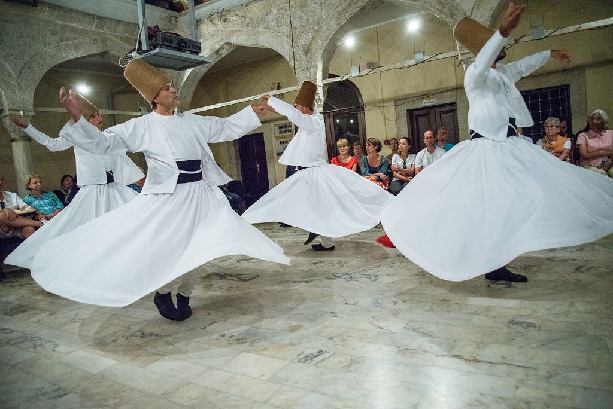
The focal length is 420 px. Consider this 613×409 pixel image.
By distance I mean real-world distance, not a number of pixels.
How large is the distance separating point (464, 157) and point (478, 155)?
10 centimetres

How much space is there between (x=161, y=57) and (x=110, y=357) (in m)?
5.39

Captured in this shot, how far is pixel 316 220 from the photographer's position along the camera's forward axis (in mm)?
4398

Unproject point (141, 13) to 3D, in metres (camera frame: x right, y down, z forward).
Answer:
(-2.53, -2.93, 6.48)

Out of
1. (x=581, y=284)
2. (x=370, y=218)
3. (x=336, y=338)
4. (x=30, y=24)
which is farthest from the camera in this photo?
(x=30, y=24)

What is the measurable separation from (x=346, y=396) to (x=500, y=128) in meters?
2.09

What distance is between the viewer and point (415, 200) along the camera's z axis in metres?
2.98

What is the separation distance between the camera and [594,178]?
287 cm

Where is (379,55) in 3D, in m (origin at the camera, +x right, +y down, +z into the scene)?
(1.59, -3.25, 9.23)

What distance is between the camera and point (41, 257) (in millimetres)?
2754

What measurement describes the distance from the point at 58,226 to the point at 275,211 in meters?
2.19

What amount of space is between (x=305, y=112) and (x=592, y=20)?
5.80 m

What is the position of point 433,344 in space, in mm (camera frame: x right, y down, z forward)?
(632, 695, 2100)

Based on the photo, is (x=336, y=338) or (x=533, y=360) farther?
(x=336, y=338)

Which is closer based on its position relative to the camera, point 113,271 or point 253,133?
point 113,271

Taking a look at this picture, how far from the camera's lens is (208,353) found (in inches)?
89.0

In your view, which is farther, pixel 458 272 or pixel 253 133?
pixel 253 133

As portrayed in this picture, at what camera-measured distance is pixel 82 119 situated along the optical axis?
98.4 inches

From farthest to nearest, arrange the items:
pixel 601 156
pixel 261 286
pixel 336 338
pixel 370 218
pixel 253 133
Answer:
pixel 253 133
pixel 601 156
pixel 370 218
pixel 261 286
pixel 336 338

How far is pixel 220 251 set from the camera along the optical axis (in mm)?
2393

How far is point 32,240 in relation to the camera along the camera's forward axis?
13.6 ft

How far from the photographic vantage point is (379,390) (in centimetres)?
172

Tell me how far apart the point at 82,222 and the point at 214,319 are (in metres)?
2.31
